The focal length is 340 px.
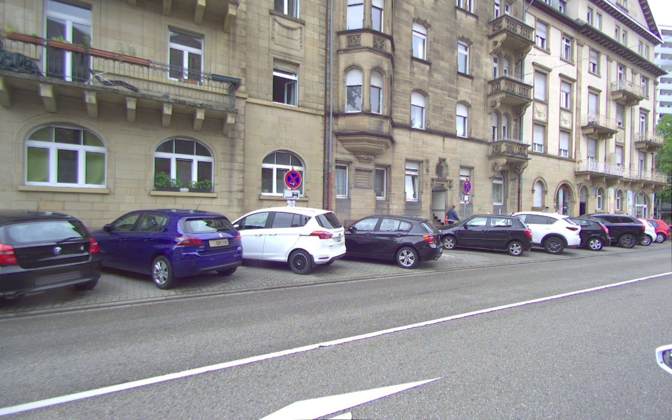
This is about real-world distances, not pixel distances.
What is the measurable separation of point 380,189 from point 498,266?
852 cm

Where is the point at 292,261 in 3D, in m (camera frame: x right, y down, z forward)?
(-1.12, 1.15, 8.45)

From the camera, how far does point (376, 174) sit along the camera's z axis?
18.0 meters

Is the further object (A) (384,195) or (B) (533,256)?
(A) (384,195)

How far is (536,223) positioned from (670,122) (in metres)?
81.4

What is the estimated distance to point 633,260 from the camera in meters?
12.3

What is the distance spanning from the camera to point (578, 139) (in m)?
27.7

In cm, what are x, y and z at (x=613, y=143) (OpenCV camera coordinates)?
(2501, -602, 3137)

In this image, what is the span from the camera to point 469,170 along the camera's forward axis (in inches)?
823

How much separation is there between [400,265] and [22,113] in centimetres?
1165

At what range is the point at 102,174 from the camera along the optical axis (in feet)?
36.5

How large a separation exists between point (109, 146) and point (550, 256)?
52.3ft

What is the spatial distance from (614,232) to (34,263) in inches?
905

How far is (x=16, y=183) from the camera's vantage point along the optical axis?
987 centimetres

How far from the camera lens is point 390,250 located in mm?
10019

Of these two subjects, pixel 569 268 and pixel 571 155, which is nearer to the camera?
pixel 569 268

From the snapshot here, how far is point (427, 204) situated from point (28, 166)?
1665cm

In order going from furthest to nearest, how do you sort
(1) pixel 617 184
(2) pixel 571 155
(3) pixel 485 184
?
1. (1) pixel 617 184
2. (2) pixel 571 155
3. (3) pixel 485 184

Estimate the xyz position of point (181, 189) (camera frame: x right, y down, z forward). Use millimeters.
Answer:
(-5598, -804, 12318)

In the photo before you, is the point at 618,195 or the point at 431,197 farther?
the point at 618,195

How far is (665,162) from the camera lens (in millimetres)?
64735

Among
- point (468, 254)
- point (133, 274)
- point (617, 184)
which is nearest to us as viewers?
point (133, 274)

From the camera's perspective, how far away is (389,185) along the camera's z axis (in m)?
17.5
